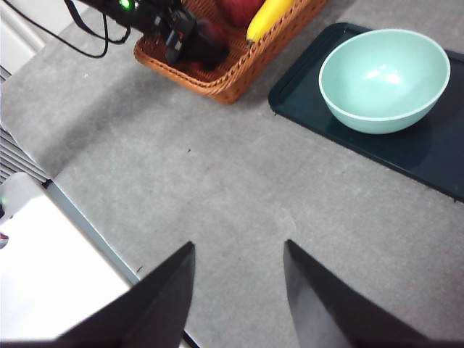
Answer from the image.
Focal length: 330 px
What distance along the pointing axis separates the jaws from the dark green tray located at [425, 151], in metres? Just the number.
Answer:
0.212
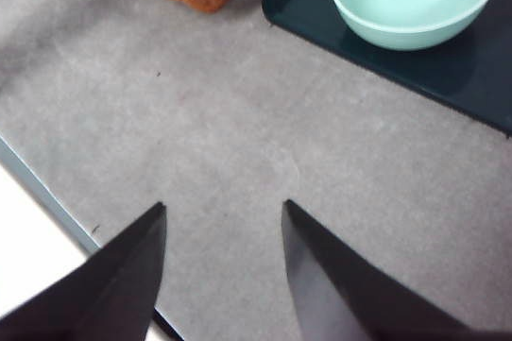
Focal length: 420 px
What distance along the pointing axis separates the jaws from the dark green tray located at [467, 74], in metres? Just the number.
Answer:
0.213
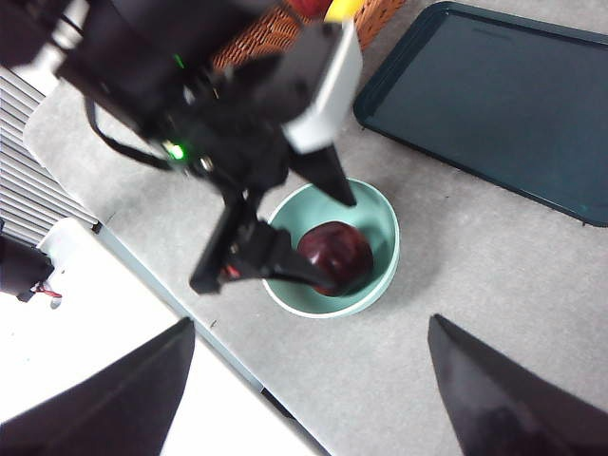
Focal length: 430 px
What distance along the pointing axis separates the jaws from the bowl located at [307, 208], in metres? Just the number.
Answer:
0.261
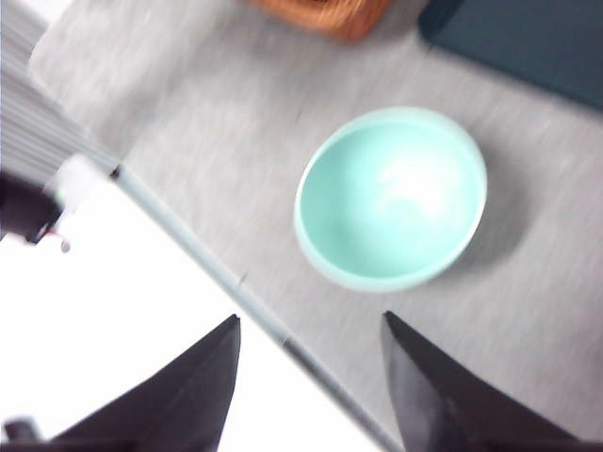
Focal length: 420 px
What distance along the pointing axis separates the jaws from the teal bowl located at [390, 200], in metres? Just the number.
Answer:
0.204
